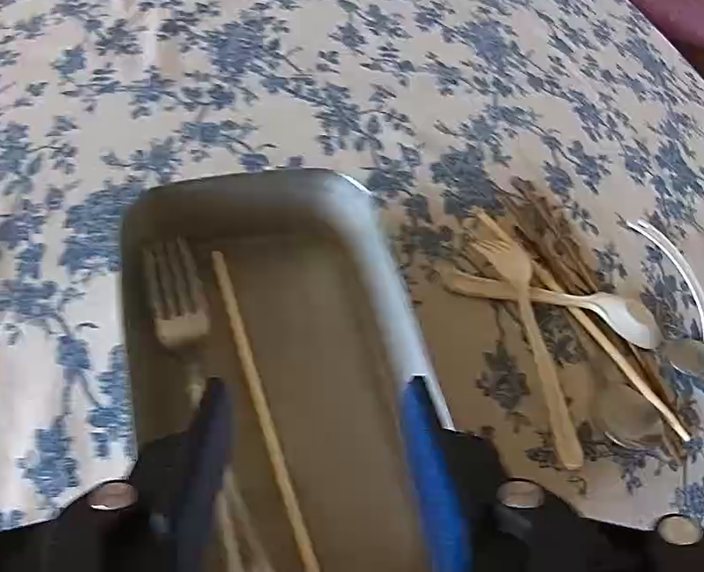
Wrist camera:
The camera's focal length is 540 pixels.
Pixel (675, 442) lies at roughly 27.8 centimeters from the camera.
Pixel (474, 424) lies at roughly 26.8 centimeters from the camera.
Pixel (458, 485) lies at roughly 8.3 centimeters from the camera.
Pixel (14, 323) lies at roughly 24.8 centimeters from the camera.
